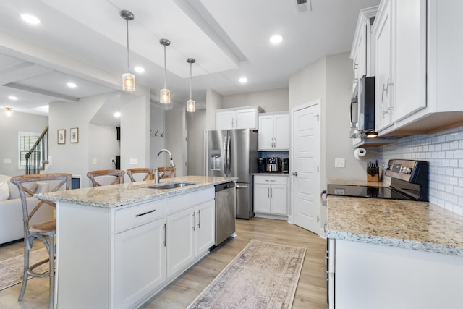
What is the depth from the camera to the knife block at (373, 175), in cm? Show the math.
Edges: (373, 167), (373, 182)
Real span across the line of sight: about 17.9 cm
Span in the image = 182 - 167 = 15 px
Focal length: about 220 px
Depth = focal length * real span / span in the image = 220 * 17.9 / 15 = 262.5 cm
